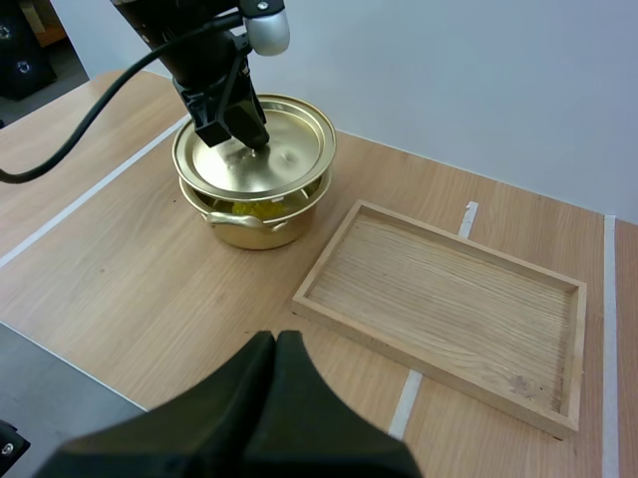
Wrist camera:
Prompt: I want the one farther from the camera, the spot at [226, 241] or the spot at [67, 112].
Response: the spot at [67, 112]

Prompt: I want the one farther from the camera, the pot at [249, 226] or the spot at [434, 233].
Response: the spot at [434, 233]

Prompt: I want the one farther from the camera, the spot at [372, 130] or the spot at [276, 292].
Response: the spot at [372, 130]

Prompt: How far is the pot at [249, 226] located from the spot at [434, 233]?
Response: 211 mm

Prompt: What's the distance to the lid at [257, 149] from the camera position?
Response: 402 mm

